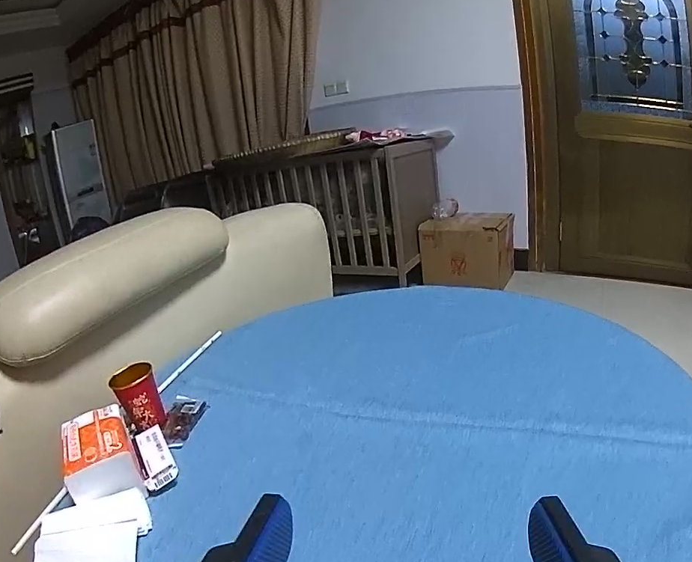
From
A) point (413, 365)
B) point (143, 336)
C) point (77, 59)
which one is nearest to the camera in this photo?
point (413, 365)

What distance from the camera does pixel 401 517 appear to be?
1.229ft

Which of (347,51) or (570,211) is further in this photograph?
(347,51)

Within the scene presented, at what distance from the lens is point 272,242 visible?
1.04 m

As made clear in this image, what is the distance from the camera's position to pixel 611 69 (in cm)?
206.4

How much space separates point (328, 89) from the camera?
2.87 m

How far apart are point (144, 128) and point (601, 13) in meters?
3.46

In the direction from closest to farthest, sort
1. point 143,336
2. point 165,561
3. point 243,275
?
1. point 165,561
2. point 143,336
3. point 243,275

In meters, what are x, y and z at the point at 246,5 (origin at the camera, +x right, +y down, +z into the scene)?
(-0.748, -1.979, 2.793)

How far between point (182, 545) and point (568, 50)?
2739mm

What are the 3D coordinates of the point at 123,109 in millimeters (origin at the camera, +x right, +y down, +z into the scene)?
(-2002, -1622, 3612)

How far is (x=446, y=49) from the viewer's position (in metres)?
2.44

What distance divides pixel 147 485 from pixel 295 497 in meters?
0.18

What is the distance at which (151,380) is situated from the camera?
578mm

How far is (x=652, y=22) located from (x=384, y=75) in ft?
5.31

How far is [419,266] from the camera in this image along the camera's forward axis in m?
2.51

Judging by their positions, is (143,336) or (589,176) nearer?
(143,336)

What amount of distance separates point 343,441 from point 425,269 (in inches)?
80.31

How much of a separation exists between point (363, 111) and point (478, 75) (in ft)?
2.47

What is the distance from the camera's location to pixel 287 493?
431mm

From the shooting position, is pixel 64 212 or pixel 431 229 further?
pixel 64 212

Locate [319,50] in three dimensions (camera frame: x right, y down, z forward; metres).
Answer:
(-0.216, -1.549, 2.801)

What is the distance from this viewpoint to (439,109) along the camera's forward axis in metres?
2.59
